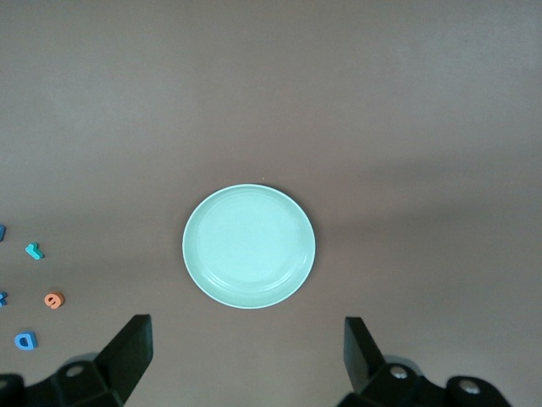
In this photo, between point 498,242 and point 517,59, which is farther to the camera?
point 498,242

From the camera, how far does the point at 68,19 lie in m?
0.434

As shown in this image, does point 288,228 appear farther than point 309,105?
Yes

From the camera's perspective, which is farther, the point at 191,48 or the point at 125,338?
the point at 191,48

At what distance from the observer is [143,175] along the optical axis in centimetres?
48.5

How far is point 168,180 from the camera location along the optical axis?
0.486 meters

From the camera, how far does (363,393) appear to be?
0.309 feet

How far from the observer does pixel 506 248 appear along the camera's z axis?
51.1 centimetres

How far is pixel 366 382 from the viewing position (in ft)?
0.368

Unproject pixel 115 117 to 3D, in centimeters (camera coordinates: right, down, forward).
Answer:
(-22.4, -12.4, 46.4)

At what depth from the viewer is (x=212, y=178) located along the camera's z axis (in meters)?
0.486

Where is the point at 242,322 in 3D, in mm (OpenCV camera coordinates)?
(-51, 196, 545)

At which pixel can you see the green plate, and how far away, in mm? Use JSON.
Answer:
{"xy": [249, 246], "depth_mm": 504}

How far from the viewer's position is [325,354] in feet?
1.835

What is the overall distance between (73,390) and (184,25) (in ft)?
1.487

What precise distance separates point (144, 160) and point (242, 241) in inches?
7.39

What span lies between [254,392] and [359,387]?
53.5 centimetres

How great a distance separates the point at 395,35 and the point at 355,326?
433 millimetres
